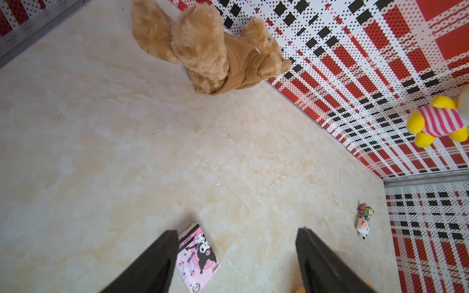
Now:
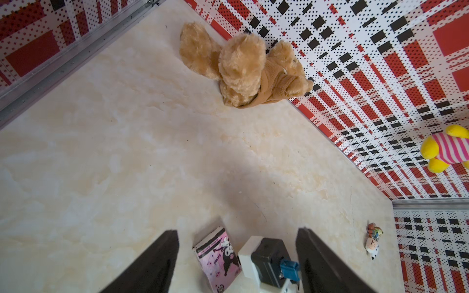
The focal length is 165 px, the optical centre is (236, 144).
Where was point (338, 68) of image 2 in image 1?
[318, 44]
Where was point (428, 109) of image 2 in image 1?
[413, 82]
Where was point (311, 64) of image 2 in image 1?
[289, 43]
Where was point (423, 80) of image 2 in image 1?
[406, 51]
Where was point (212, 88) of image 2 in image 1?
[181, 75]
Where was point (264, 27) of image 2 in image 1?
[235, 4]
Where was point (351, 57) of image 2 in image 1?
[330, 31]
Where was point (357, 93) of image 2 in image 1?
[340, 71]
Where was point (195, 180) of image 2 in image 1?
[164, 176]
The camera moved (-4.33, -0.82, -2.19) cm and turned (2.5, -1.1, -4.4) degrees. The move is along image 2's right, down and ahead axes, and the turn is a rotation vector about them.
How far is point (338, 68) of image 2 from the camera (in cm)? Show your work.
In image 1: (318, 44)
Lens distortion: small, but non-square pixels can throw off triangulation
Estimated depth ≈ 44.4 cm
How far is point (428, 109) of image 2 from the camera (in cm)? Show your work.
In image 1: (413, 82)
Lens distortion: small
Without the rotation = (413, 82) rotated by (-2.5, 1.1, 4.4) degrees = (421, 103)
Shift in x = 421 − 428 = -7 px, too small to triangulate
Estimated depth ≈ 44.7 cm
